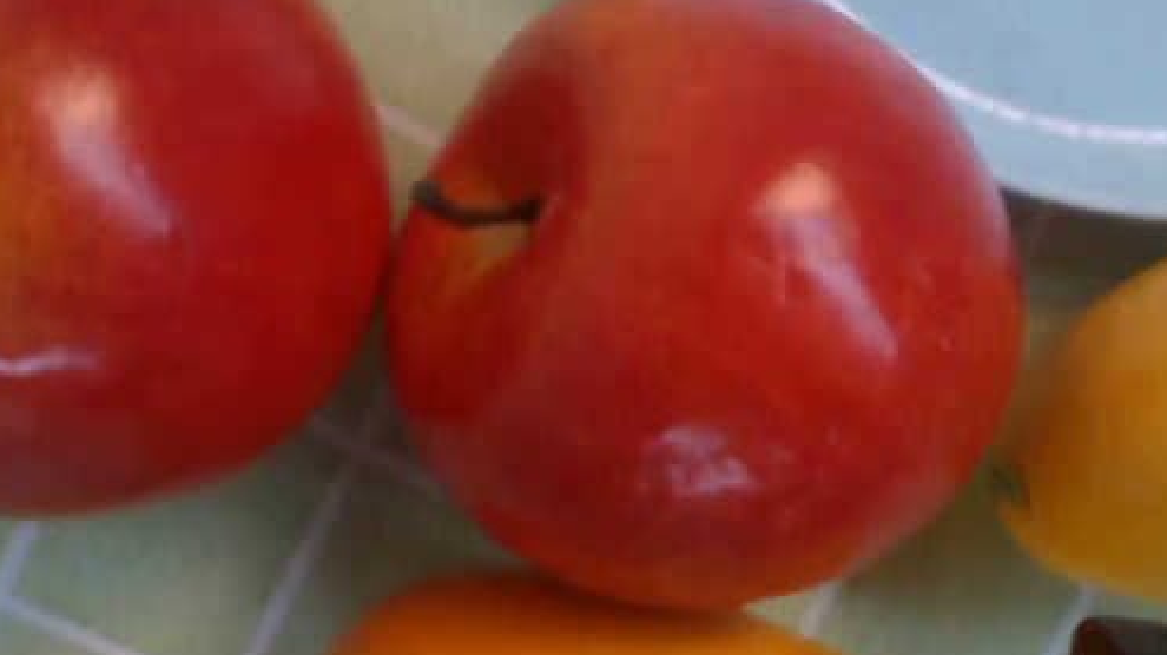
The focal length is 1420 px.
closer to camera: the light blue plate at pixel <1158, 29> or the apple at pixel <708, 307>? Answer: the apple
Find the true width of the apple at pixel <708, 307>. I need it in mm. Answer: ~78 millimeters
